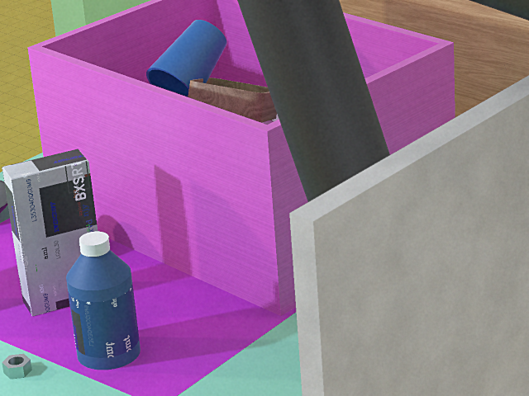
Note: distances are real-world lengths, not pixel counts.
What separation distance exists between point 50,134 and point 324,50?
2.332 feet

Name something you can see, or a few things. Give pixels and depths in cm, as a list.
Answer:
- box [49, 223]: 176.4 cm
- cup [188, 58]: 189.3 cm

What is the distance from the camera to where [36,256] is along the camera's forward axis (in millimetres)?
1773

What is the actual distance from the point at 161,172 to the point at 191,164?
2.28 inches

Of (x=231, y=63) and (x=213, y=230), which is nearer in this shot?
(x=213, y=230)

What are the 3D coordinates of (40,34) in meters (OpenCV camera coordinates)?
(-0.623, -0.456, 4.538)

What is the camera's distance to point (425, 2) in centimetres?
213.5

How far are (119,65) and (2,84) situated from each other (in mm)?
2260

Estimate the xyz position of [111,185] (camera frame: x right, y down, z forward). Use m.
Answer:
(-0.179, -0.015, 1.909)

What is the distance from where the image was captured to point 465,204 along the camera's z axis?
116.6 centimetres

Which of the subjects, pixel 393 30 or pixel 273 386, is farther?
pixel 393 30

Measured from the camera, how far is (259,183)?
5.601 ft

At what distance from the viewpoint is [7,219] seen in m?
2.020

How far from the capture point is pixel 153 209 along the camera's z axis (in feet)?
6.119

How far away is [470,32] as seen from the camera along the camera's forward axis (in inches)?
82.75

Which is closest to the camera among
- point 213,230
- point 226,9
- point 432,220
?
point 432,220

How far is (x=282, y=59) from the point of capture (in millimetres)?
1327

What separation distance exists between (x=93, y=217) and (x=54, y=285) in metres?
0.088
